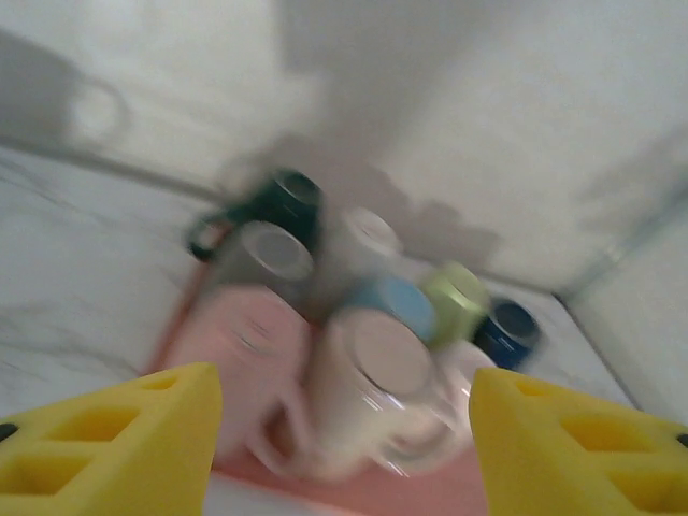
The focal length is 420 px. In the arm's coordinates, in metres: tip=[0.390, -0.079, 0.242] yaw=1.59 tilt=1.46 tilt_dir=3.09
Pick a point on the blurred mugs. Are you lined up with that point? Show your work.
Blurred mugs: at (375, 371)
Spot straight below the gripper: below the picture
Error right in the picture ≈ 0.083 m
Error up in the picture ≈ 0.111 m
Picture right, in the arm's axes = (cos(yaw), sin(yaw)) = (cos(1.59), sin(1.59)) = (-0.019, 1.000)
Picture up, in the arm's axes = (-sin(yaw), cos(yaw)) = (-1.000, -0.019)
Move = error right · picture right + error up · picture up = 0.083 · (-0.019, 1.000) + 0.111 · (-1.000, -0.019) = (-0.113, 0.081) m
Target = tip + move = (0.390, -0.079) + (-0.113, 0.081) = (0.277, 0.002) m
Length of the move = √((-0.113)² + 0.081²) = 0.139 m
Lined up (within 0.02 m)? 0.139 ≥ 0.02, so no
